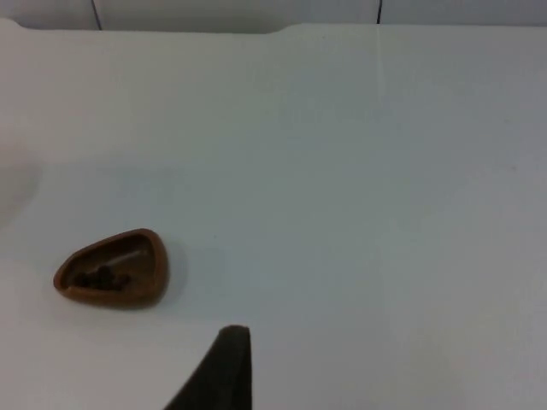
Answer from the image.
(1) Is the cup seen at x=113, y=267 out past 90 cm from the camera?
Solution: No.
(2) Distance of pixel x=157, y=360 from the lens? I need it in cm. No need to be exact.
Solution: Approx. 41 cm.
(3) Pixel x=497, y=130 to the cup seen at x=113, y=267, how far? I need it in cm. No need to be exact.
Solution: Approx. 43 cm.
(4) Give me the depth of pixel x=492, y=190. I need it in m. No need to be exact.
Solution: Approx. 0.52 m.
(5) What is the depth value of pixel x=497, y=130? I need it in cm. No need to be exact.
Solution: Approx. 57 cm.
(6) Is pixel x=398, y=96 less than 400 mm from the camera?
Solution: No.
